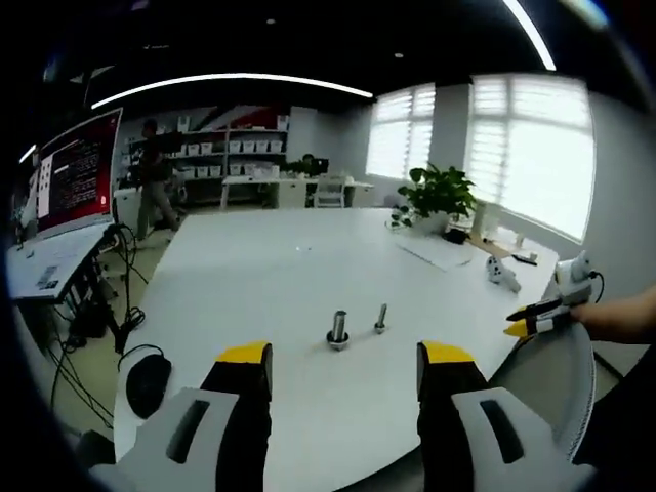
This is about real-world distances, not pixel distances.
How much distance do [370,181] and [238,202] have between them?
2.900 meters

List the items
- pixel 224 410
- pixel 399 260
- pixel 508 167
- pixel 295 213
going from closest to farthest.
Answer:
pixel 224 410 < pixel 399 260 < pixel 295 213 < pixel 508 167

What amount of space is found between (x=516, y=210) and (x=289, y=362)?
2.604m

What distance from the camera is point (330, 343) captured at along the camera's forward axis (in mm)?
320

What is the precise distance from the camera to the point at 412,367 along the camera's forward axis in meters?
0.294

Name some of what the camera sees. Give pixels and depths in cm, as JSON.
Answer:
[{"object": "washer-bearing stud", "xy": [338, 329], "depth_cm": 31.7}, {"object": "white counter", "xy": [256, 297], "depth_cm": 43.0}]

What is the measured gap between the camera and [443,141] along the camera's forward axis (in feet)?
8.358

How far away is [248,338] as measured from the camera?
321mm

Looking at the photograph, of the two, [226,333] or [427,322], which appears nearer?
[226,333]

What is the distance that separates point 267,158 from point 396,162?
3.074 m

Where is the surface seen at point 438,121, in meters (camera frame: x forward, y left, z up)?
(2.542, -1.462, 1.884)

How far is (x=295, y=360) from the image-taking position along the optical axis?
296 mm

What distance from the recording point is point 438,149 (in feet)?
8.714

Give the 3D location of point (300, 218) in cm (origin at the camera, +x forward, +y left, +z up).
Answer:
(104.5, 18.6, 15.0)

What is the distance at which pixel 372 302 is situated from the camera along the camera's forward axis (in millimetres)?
460

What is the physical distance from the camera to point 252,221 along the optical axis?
0.932 m

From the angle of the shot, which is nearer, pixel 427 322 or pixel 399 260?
pixel 427 322

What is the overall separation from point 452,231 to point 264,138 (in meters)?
5.069
